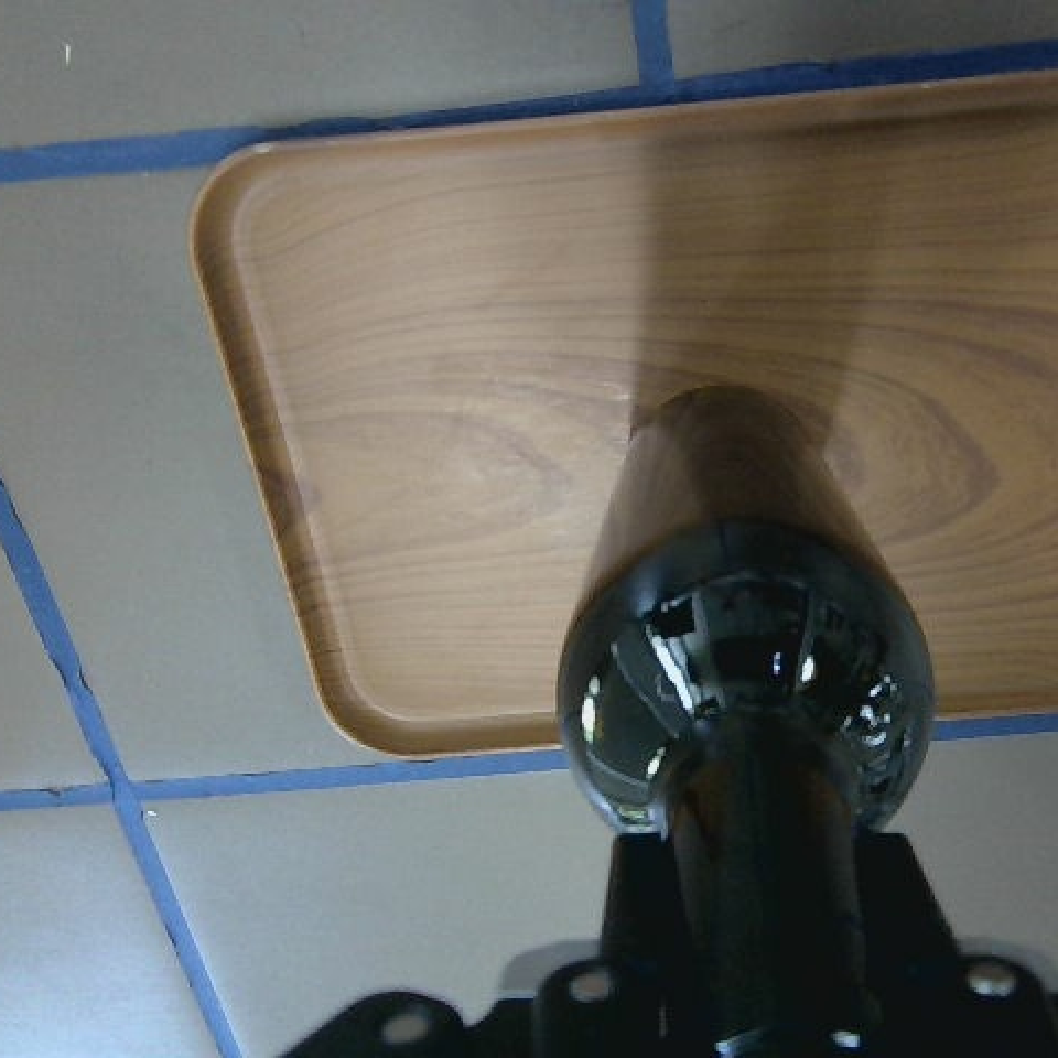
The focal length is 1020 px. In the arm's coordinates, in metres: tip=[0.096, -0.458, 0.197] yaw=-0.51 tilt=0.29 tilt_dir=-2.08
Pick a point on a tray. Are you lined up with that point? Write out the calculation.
Tray: at (951, 270)
Spot straight below the gripper: (715, 457)
Offset right in the image ≈ 0.075 m
Offset up in the image ≈ 0.062 m
Image right, in the arm's axes = (cos(yaw), sin(yaw)) = (cos(-0.51), sin(-0.51)) = (0.873, -0.488)
Image up, in the arm's axes = (-sin(yaw), cos(yaw)) = (0.488, 0.873)
Move = offset right × image right + offset up × image up = 0.075 × (0.873, -0.488) + 0.062 × (0.488, 0.873) = (0.096, 0.018) m
Target = tip + move = (0.096, -0.458) + (0.096, 0.018) = (0.192, -0.440) m
Length of the move = √(0.096² + 0.018²) = 0.098 m
Lined up (within 0.02 m)? 0.098 ≥ 0.02, so no
